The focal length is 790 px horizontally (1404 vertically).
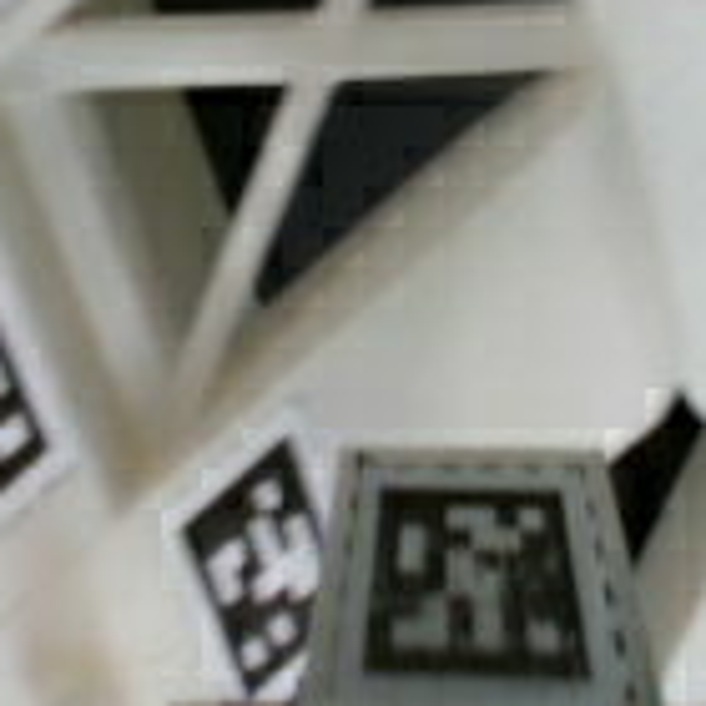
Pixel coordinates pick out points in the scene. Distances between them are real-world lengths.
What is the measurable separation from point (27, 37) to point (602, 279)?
91mm

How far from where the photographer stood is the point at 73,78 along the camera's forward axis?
132 mm

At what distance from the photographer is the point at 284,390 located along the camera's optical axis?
132 mm

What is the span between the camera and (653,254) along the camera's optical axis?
5.01 inches

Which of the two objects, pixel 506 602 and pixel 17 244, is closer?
pixel 506 602

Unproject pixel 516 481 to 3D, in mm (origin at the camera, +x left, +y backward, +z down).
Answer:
(-17, -84, 8)

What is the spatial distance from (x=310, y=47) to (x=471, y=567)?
0.070 metres

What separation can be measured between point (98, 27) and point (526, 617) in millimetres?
93

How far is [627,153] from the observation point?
0.124m

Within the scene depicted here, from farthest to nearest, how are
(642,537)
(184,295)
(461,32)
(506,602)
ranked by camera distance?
(642,537) → (184,295) → (461,32) → (506,602)

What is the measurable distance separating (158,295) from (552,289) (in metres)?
0.068

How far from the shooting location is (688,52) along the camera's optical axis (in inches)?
4.81

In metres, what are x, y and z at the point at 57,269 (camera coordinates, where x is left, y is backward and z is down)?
(0.048, -0.134, -0.008)

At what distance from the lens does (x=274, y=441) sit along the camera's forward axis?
133 millimetres

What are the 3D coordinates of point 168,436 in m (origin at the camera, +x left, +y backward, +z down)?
(0.032, -0.141, 0.008)

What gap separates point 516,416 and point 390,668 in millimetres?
68

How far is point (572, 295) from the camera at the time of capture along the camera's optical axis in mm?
127

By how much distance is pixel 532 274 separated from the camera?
12.6 cm

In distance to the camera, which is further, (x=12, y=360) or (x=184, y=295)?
(x=184, y=295)

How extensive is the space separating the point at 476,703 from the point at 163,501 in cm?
8.2

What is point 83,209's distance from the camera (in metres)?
0.136

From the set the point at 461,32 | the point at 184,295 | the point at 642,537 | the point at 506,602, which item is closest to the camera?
the point at 506,602
